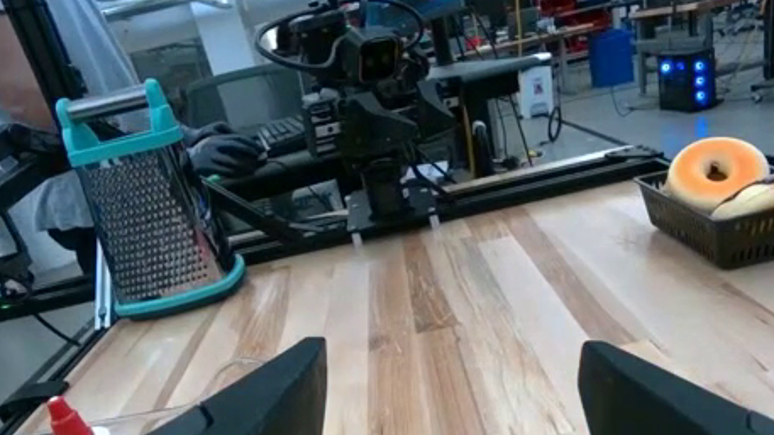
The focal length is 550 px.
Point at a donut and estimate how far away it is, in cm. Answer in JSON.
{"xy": [720, 163], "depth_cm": 50.3}
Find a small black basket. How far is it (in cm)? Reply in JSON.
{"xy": [759, 237], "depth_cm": 47.1}
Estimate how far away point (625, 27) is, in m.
5.246
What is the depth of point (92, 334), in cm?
64.8
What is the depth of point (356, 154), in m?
0.571
